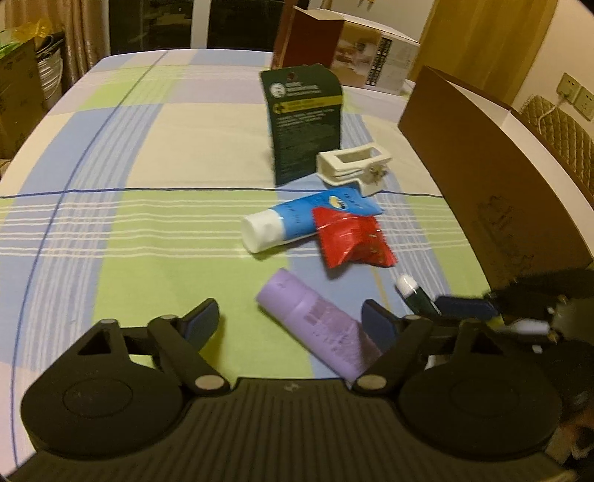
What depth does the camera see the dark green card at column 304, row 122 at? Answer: 24.3 cm.
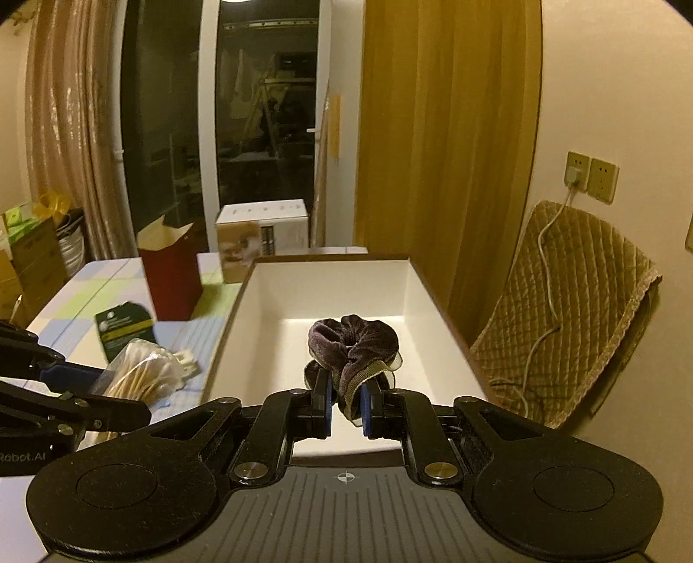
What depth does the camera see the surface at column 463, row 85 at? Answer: 62.1 cm.
